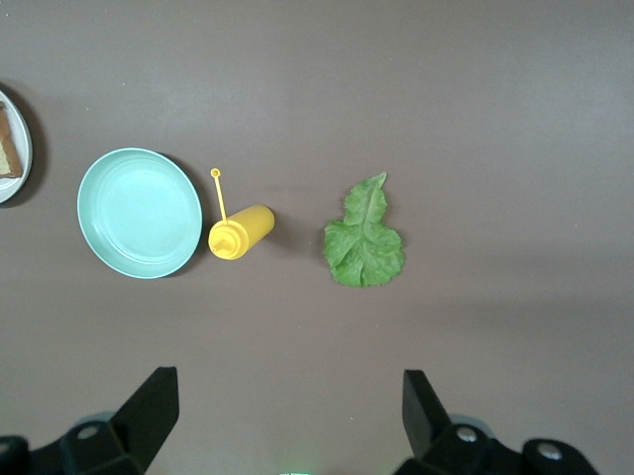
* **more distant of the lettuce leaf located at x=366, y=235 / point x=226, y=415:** Point x=226, y=415
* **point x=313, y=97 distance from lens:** 53.2 cm
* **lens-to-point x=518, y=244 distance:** 54.3 cm
